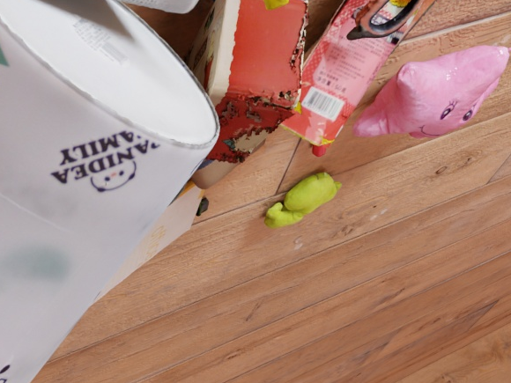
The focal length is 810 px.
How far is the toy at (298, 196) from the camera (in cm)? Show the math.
Edge pixels: (264, 224), (333, 179)
True size ≈ 10.3 cm
Size in pixels = √((333 - 264)² + (224 - 179)²) = 82 px
Distance = focal length × true size / size in pixels = 810 × 10.3 / 82 = 101.7 cm
